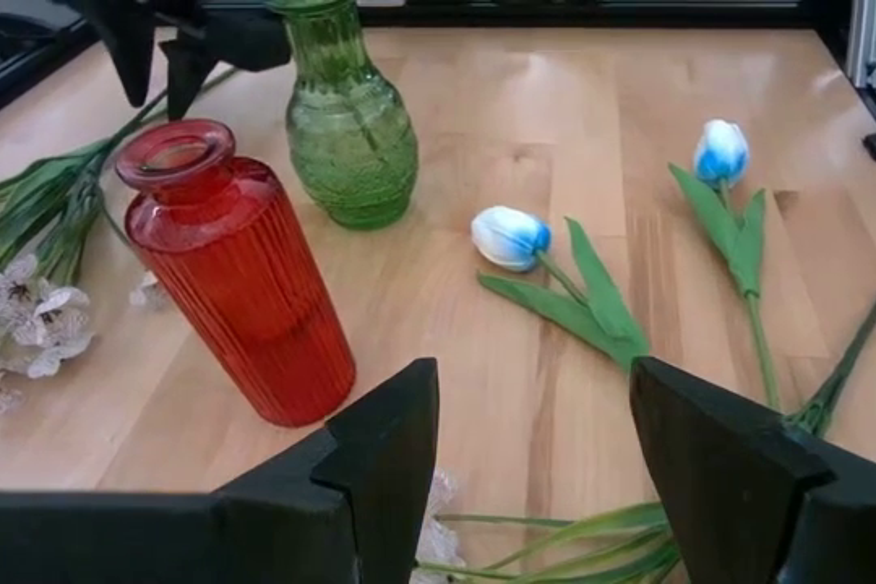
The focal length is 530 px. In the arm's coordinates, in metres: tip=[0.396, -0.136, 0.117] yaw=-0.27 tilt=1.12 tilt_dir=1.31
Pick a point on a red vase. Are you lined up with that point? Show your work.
Red vase: at (240, 278)
Spot straight below the gripper: (515, 564)
Offset right in the image: about -0.093 m
Offset up in the image: about 0.065 m
Image right, in the arm's axes = (cos(yaw), sin(yaw)) = (cos(-0.27), sin(-0.27)) = (0.964, -0.267)
Image up, in the arm's axes = (-sin(yaw), cos(yaw)) = (0.267, 0.964)
Move = offset right * image right + offset up * image up = -0.093 * (0.964, -0.267) + 0.065 * (0.267, 0.964) = (-0.072, 0.087) m
Target = tip + move = (0.396, -0.136) + (-0.072, 0.087) = (0.324, -0.049) m
Length of the move = sqrt((-0.072)^2 + 0.087^2) = 0.113 m
Lined up (within 0.02 m)? 0.113 >= 0.02, so no
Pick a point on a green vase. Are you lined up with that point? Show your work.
Green vase: at (347, 132)
Spot straight below the gripper: (515, 564)
Offset right in the image: about -0.083 m
Offset up in the image: about 0.192 m
Image right, in the arm's axes = (cos(yaw), sin(yaw)) = (cos(-0.27), sin(-0.27)) = (0.964, -0.267)
Image up, in the arm's axes = (-sin(yaw), cos(yaw)) = (0.267, 0.964)
Move = offset right * image right + offset up * image up = -0.083 * (0.964, -0.267) + 0.192 * (0.267, 0.964) = (-0.029, 0.207) m
Target = tip + move = (0.396, -0.136) + (-0.029, 0.207) = (0.367, 0.071) m
Length of the move = sqrt((-0.029)^2 + 0.207^2) = 0.209 m
Lined up (within 0.02 m)? 0.209 >= 0.02, so no
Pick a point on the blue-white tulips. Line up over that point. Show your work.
Blue-white tulips: at (510, 239)
Spot straight below the gripper: (515, 564)
Offset right in the image: about 0.003 m
Offset up in the image: about 0.163 m
Image right, in the arm's axes = (cos(yaw), sin(yaw)) = (cos(-0.27), sin(-0.27)) = (0.964, -0.267)
Image up, in the arm's axes = (-sin(yaw), cos(yaw)) = (0.267, 0.964)
Move = offset right * image right + offset up * image up = 0.003 * (0.964, -0.267) + 0.163 * (0.267, 0.964) = (0.046, 0.156) m
Target = tip + move = (0.396, -0.136) + (0.046, 0.156) = (0.442, 0.020) m
Length of the move = sqrt(0.046^2 + 0.156^2) = 0.163 m
Lined up already (within 0.02 m)? 0.163 >= 0.02, so no
